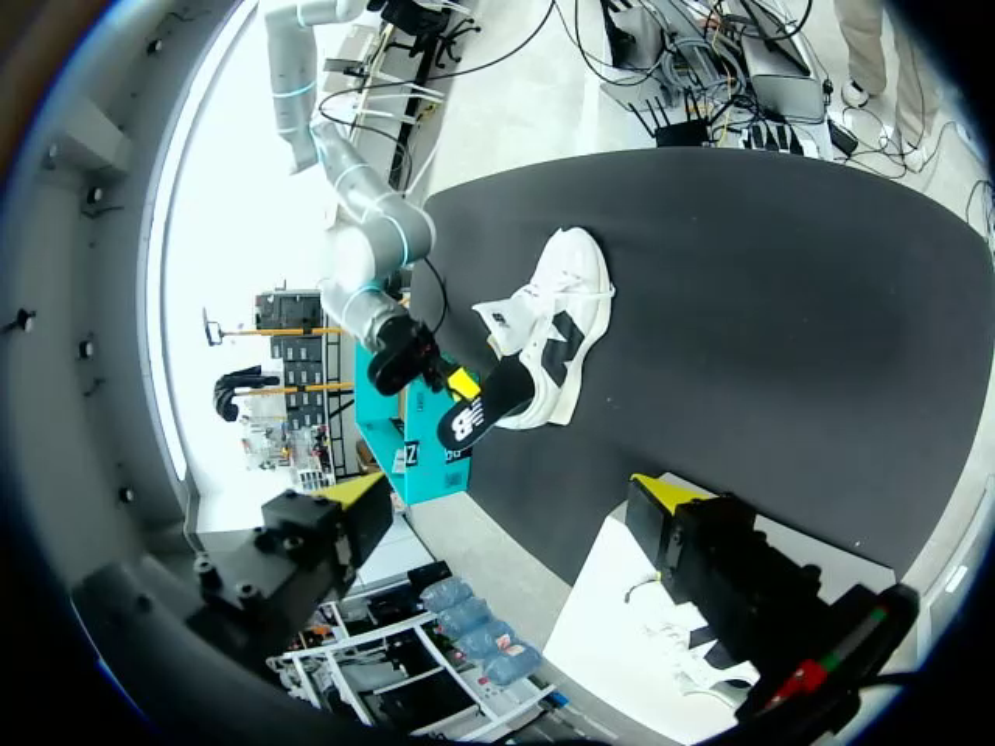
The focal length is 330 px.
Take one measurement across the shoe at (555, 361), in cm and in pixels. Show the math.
Physical size: about 22.8 cm
Opposite edges: (537, 266), (568, 422)
Apparent size = sqrt((568 - 537)^2 + (422 - 266)^2) = 159 px
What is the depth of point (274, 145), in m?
1.98
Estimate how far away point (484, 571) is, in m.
2.14
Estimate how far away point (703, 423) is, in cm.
32.3
